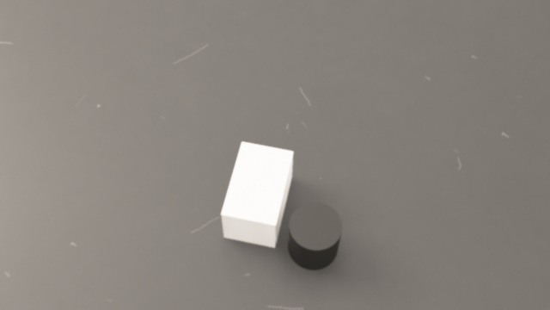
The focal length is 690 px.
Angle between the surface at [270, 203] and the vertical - 90 deg
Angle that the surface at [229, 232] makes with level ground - 90 deg
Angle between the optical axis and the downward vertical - 32 deg
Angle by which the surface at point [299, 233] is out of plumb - 90 deg
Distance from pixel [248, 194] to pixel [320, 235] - 50 millimeters
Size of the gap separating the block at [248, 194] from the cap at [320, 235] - 7 millimeters
